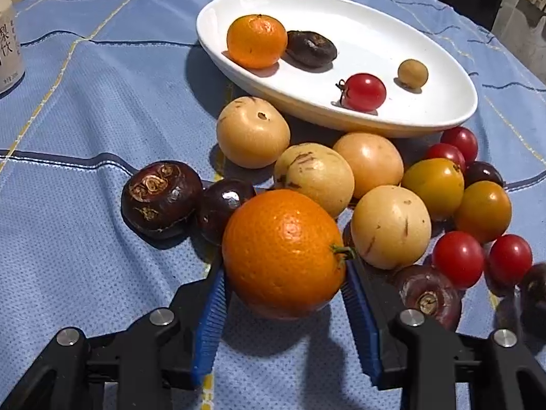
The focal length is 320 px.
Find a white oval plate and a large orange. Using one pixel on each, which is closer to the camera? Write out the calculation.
White oval plate: at (372, 42), depth ≈ 33.0 cm
Large orange: at (283, 263), depth ≈ 9.3 cm
Compare the depths: 9.3 < 33.0
Closer: large orange
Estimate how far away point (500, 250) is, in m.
0.152
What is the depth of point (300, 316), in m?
0.100
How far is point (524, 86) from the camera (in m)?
0.373
